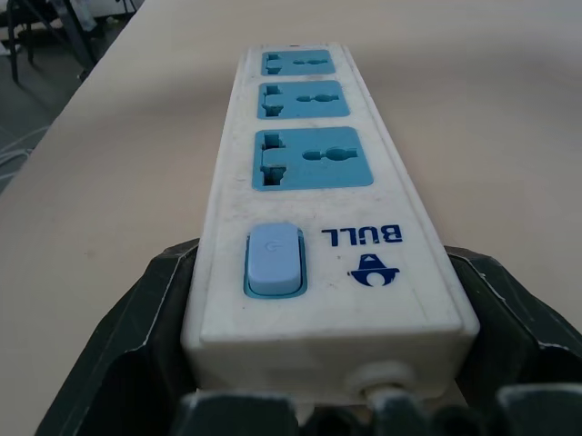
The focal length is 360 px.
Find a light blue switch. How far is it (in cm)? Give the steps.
Pixel: (273, 261)
Edge pixels: (245, 260), (304, 260)
Apparent size = 304 - 245 = 59 px
Actual size: about 1.2 cm
Distance from the camera = focal length * actual size / apparent size = 360 * 1.2 / 59 = 7.3 cm
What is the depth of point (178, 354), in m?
0.063
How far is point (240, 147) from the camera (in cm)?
11.1
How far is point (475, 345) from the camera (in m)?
0.066
